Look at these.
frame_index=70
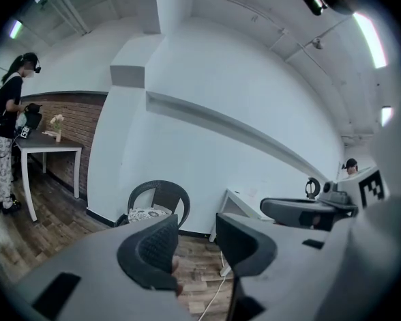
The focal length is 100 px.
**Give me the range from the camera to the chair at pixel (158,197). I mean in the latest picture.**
~38.1 inches

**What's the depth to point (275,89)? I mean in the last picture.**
~41.0 inches

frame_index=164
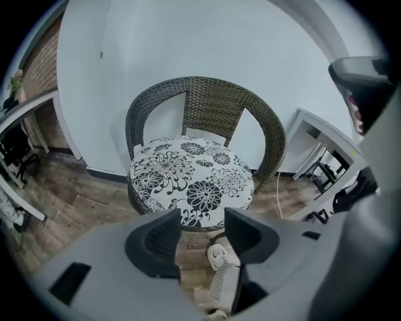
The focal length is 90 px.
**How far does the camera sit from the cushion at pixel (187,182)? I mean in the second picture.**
~8.8 inches

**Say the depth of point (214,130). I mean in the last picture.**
~17.9 inches

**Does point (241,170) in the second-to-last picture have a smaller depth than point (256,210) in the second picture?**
no

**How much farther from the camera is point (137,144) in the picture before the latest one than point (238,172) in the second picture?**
25.2 inches

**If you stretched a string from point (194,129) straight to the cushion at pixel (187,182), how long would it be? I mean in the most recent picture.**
~12.5 inches

